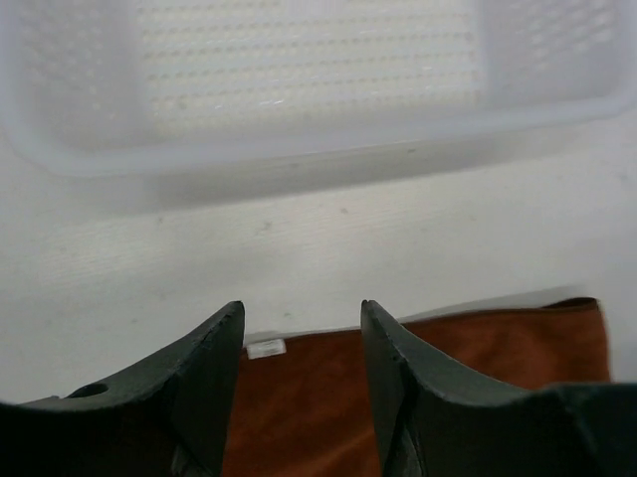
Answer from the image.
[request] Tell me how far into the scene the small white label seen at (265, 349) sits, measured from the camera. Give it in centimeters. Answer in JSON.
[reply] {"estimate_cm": 27.5}
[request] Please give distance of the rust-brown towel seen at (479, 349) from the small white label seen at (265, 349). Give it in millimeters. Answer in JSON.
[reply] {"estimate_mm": 164}
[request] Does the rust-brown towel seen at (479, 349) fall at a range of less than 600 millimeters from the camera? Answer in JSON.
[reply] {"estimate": true}
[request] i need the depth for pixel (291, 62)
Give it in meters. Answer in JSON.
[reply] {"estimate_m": 0.283}
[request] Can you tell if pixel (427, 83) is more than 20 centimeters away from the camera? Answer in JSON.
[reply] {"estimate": true}
